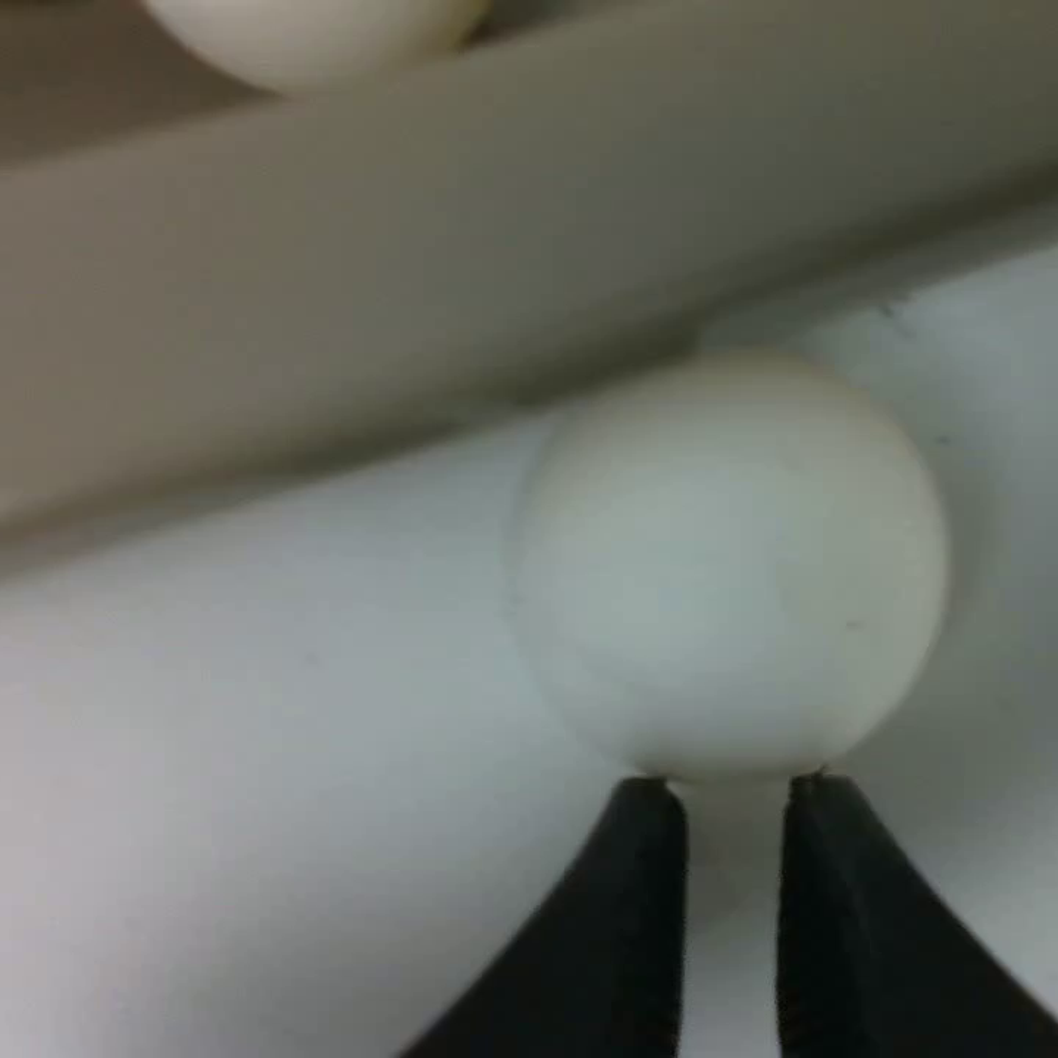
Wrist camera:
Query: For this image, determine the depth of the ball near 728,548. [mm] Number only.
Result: 140
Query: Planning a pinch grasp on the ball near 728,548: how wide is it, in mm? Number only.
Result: 46
